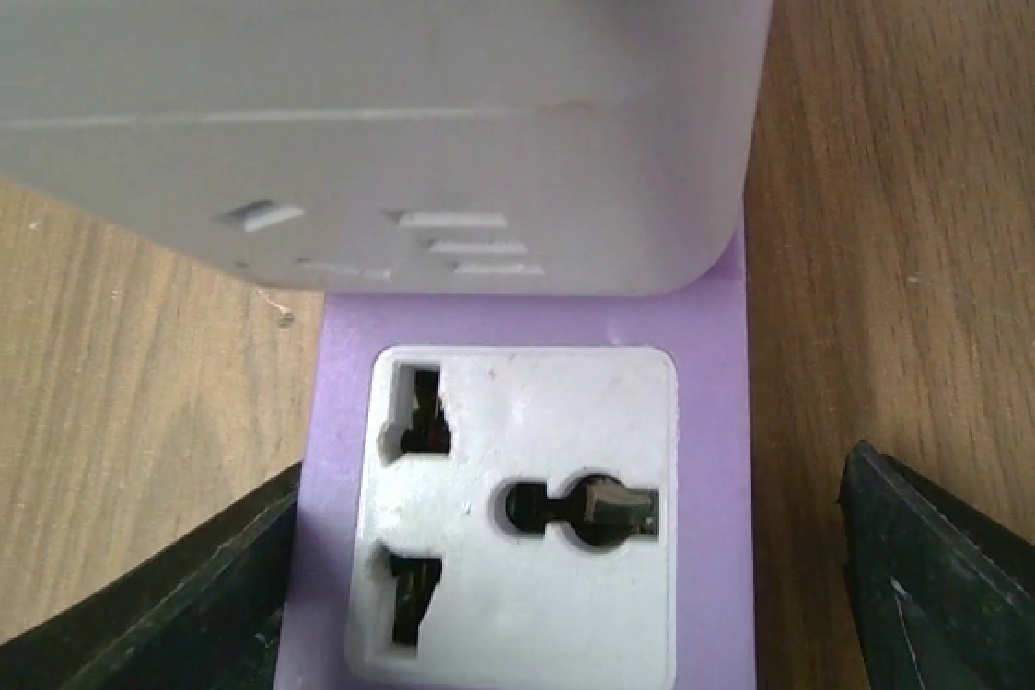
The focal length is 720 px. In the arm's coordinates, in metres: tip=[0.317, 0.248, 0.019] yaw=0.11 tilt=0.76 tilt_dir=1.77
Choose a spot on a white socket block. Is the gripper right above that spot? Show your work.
White socket block: pixel (549, 613)
Going straight down, the gripper lands at: (595, 500)
Error right in the image ≈ -0.002 m
Error up in the image ≈ -0.010 m
Image right, in the arm's axes = (cos(yaw), sin(yaw)) = (cos(0.11), sin(0.11)) = (0.994, 0.110)
Image up, in the arm's axes = (-sin(yaw), cos(yaw)) = (-0.110, 0.994)
Move = error right × image right + error up × image up = -0.002 × (0.994, 0.110) + (-0.010) × (-0.110, 0.994) = (-0.001, -0.010) m
New position = tip + move = (0.317, 0.248) + (-0.001, -0.010) = (0.316, 0.238) m
Distance to move = √((-0.001)² + (-0.010)²) = 0.010 m
Lined up (within 0.02 m)? 0.010 < 0.02, so yes
